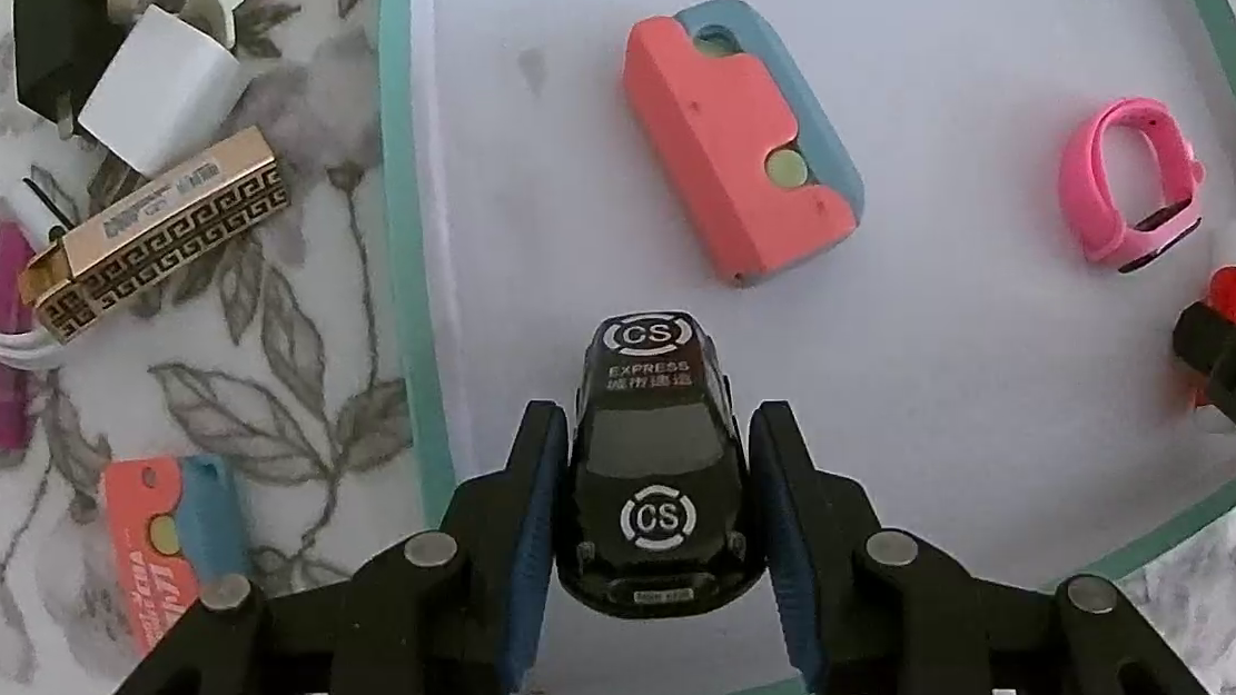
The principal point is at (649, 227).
Can you work out the 3D position of the gold patterned lighter relative to the camera? Please use x right, y down, z forward and give the numbers in centimeters. -> (-10.5, -1.5, 14.5)
Report x, y, z in centimeters for the black toy car, relative to the camera, with axes x right, y down, z forward. -> (0.1, 4.3, 9.6)
